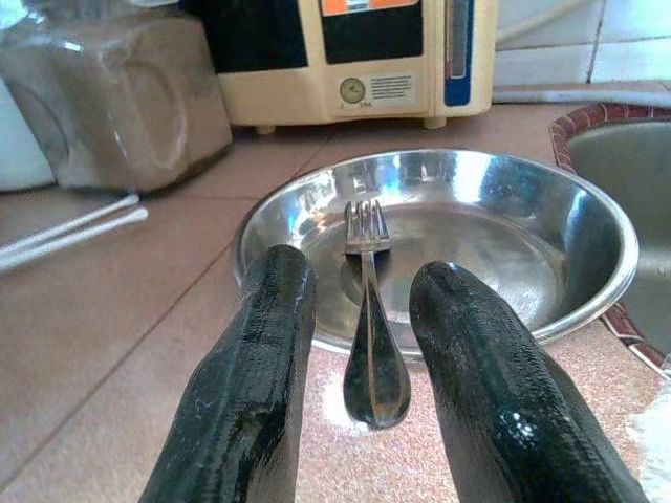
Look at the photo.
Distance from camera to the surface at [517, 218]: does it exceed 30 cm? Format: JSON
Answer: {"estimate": false}
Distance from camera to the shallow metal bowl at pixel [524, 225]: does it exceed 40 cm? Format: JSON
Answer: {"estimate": false}
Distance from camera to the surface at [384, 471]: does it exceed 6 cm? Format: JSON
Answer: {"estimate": true}
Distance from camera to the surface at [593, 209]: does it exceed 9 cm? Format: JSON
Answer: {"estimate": true}
